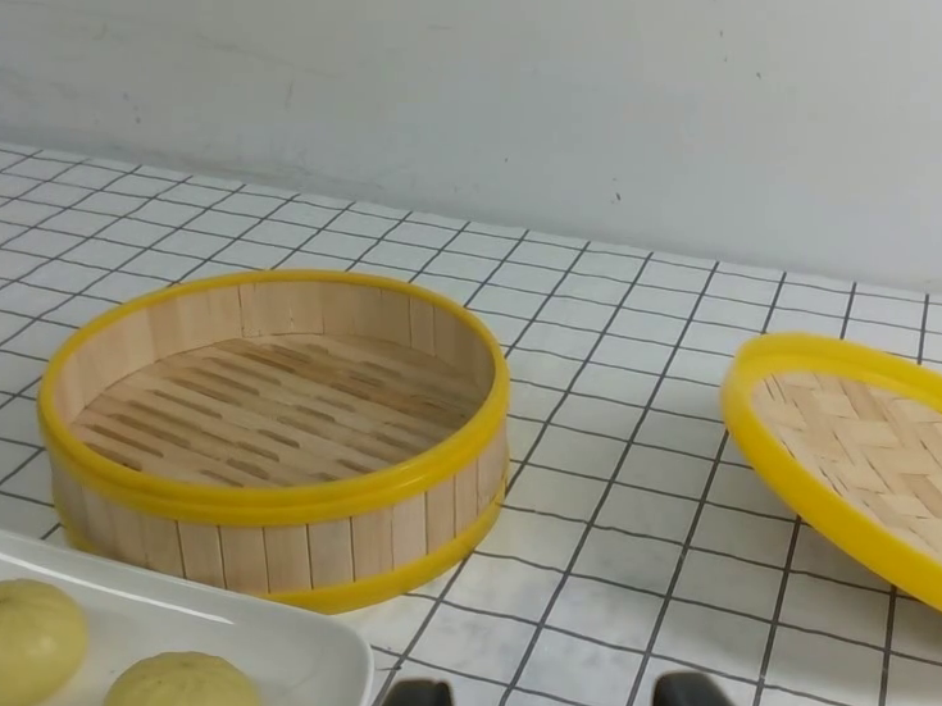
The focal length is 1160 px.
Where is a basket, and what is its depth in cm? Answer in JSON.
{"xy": [277, 400], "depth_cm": 61.2}
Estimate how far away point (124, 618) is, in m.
0.49
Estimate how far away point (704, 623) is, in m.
0.51
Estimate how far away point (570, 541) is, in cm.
55.9
